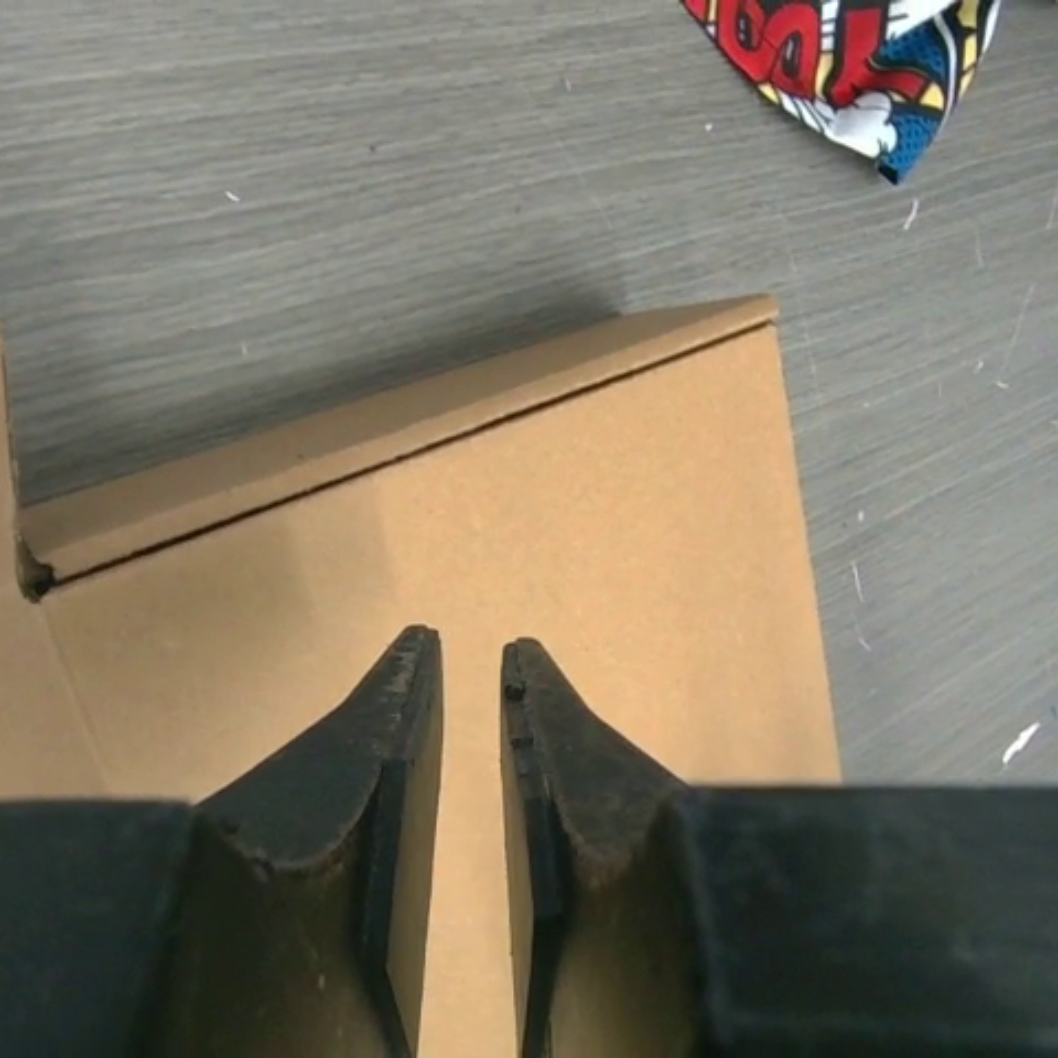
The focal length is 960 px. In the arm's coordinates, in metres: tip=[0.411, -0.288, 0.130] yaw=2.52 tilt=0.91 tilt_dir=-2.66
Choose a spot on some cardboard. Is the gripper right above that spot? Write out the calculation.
Cardboard: at (549, 497)
Going straight down, the gripper lands at: (359, 609)
Error right in the picture: about 0.045 m
Error up in the picture: about 0.021 m
Picture right, in the arm's axes = (cos(yaw), sin(yaw)) = (cos(2.52), sin(2.52)) = (-0.813, 0.582)
Picture up, in the arm's axes = (-sin(yaw), cos(yaw)) = (-0.582, -0.813)
Move = error right * picture right + error up * picture up = 0.045 * (-0.813, 0.582) + 0.021 * (-0.582, -0.813) = (-0.049, 0.009) m
New position = tip + move = (0.411, -0.288) + (-0.049, 0.009) = (0.362, -0.279) m
Distance to move = sqrt((-0.049)^2 + 0.009^2) = 0.050 m
Lined up (within 0.02 m)? 0.050 >= 0.02, so no
